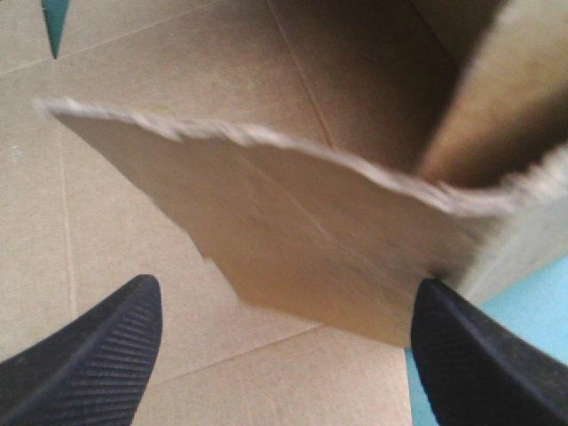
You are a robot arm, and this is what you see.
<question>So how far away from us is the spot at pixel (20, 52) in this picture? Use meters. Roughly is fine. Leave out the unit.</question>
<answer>0.36</answer>
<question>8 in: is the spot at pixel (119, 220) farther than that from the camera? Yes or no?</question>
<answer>Yes</answer>
